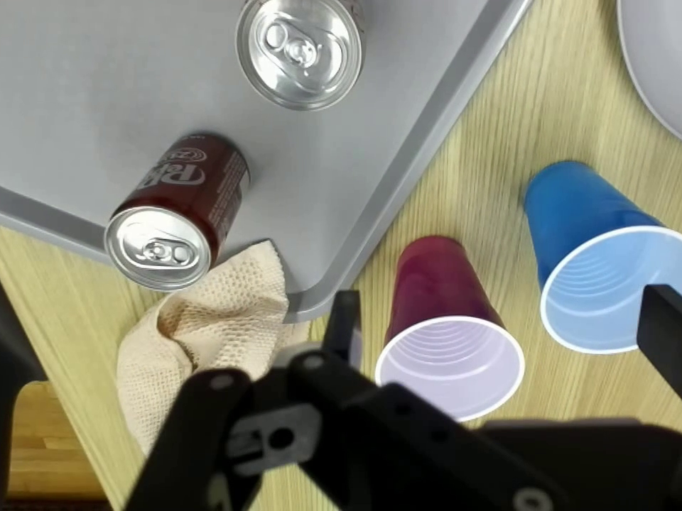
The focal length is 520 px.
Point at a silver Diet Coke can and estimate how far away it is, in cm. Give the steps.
Pixel: (299, 34)
Edge pixels: (238, 55), (363, 55)
Apparent size = 363 - 238 = 125 px
Physical size ≈ 5.4 cm
Distance from the camera = focal length × physical size / apparent size = 520 × 5.4 / 125 = 22.5 cm
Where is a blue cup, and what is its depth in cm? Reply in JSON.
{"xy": [605, 267], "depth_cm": 36.1}
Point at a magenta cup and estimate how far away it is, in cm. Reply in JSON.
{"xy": [453, 357], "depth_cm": 37.8}
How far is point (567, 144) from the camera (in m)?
0.368
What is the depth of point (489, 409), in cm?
34.0
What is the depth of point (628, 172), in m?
0.382
